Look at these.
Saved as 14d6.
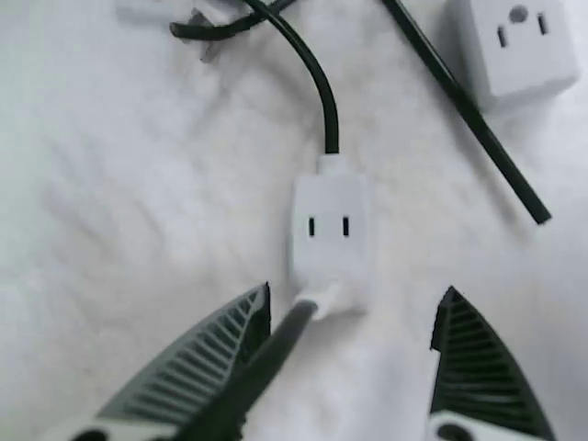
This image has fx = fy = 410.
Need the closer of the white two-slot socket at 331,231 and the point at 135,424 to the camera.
The point at 135,424.
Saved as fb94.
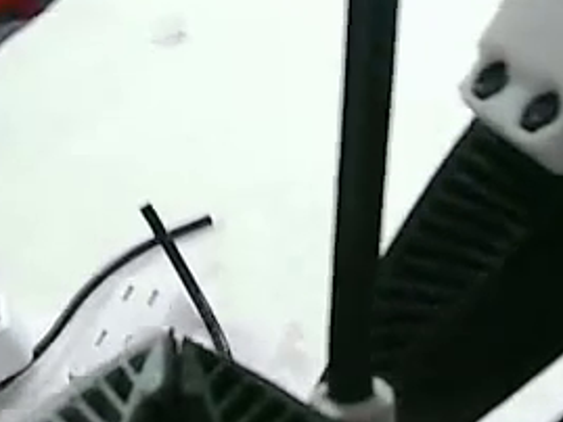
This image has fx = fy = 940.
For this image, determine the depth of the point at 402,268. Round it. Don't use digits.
Sixteen centimetres.
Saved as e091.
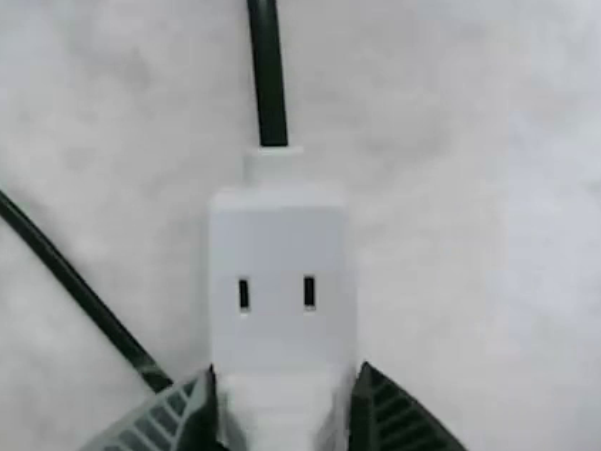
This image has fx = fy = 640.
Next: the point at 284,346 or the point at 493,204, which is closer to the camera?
The point at 284,346.
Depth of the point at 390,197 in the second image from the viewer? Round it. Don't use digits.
Forty centimetres.
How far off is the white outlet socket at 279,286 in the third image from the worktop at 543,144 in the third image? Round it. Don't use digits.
Six centimetres.
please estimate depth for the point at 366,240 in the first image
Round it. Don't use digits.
Fifteen centimetres.
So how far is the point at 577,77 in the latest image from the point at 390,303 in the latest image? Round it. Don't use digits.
Six centimetres.
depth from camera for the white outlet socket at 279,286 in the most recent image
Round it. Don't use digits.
Twelve centimetres.
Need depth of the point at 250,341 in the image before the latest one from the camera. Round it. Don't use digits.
Thirty-six centimetres.
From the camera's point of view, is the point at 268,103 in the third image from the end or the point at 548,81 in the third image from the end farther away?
The point at 268,103 in the third image from the end.
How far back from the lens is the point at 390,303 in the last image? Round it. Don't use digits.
Fourteen centimetres.
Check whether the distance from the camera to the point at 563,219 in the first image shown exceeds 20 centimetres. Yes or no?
No.
